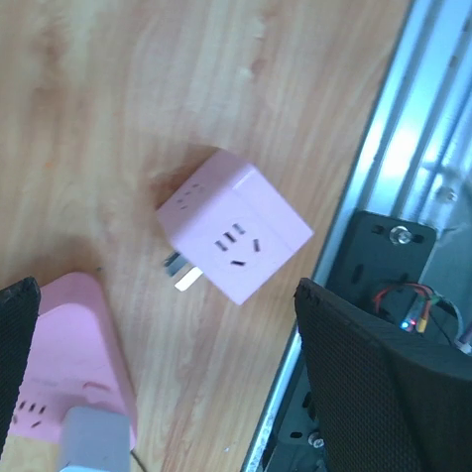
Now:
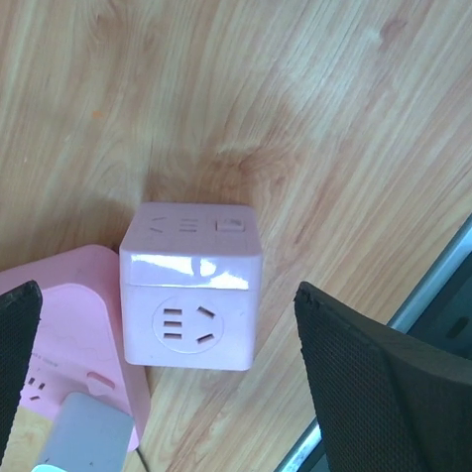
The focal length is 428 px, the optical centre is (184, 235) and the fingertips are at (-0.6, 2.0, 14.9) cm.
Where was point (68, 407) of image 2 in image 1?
[70, 421]
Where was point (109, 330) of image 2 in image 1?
[100, 339]
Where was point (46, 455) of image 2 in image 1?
[64, 460]
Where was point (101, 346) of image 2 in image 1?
[94, 356]
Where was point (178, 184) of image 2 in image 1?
[125, 209]
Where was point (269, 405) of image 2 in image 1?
[235, 378]
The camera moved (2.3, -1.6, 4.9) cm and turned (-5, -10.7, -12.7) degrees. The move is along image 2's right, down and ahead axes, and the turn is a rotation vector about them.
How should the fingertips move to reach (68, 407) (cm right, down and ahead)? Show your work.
Match in image 1: (70, 421)
Lens distortion: small
Without the rotation = (70, 421) rotated by (5, 10.7, 12.7) degrees = (123, 353)
Parallax in x = 123 - 68 = 55 px
Pixels from centre = 123 - 184 = -61 px
Depth = (focal length * move right - pixels from centre * move ahead) / parallax = (428 * 2.3 - (-61) * 4.9) / 55 = (984.4 - (-298.9)) / 55 = 1283.3 / 55 = 23.3 cm
Right of the camera = (x - centre x) * depth / focal length = (68 - 184) * 23.3 / 428 = -6.3 cm
Down from the camera = (y - centre y) * depth / focal length = (407 - 235) * 23.3 / 428 = 9.4 cm
From the fingertips = (right, down, depth) - fingertips = (-6.3, 9.4, 23.3) - (-0.6, 2.0, 14.9) = (-5.7, 7.4, 8.4) cm
Between the fingers? no
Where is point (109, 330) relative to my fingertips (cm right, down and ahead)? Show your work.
Match in image 1: (100, 339)
Lens distortion: small
Without the rotation = (100, 339) rotated by (5, 10.7, 12.7) degrees = (165, 287)
Parallax in x = 165 - 109 = 56 px
Pixels from centre = 165 - 184 = -19 px
Depth = (focal length * move right - pixels from centre * move ahead) / parallax = (428 * 2.3 - (-19) * 4.9) / 56 = (984.4 - (-93.1)) / 56 = 1077.5 / 56 = 19.2 cm
Right of the camera = (x - centre x) * depth / focal length = (109 - 184) * 19.2 / 428 = -3.4 cm
Down from the camera = (y - centre y) * depth / focal length = (330 - 235) * 19.2 / 428 = 4.3 cm
From the fingertips = (right, down, depth) - fingertips = (-3.4, 4.3, 19.2) - (-0.6, 2.0, 14.9) = (-2.8, 2.3, 4.3) cm
Between the fingers? no
